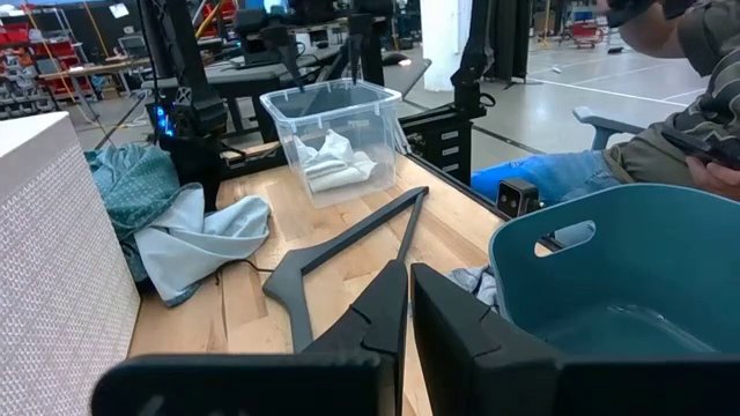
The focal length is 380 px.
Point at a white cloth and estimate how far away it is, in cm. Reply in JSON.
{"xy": [189, 242], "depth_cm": 44.7}
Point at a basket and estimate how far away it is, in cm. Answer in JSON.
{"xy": [630, 295], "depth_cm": 35.2}
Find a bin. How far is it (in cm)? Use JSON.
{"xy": [338, 126], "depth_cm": 54.3}
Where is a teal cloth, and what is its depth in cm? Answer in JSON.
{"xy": [134, 173], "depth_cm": 51.2}
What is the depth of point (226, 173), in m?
0.77
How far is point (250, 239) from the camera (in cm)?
50.2
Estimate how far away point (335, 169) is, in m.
0.58
